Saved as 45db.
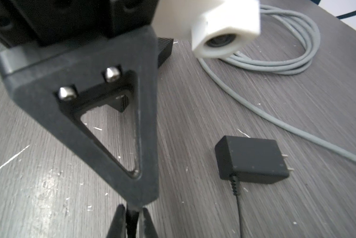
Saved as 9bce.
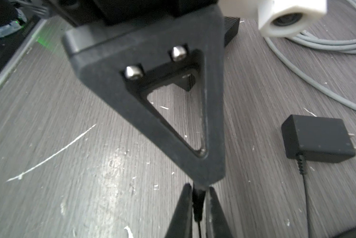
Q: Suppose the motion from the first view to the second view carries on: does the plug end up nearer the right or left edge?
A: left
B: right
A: B
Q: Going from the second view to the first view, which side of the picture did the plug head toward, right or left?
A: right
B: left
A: B
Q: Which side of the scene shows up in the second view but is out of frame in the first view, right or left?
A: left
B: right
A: A
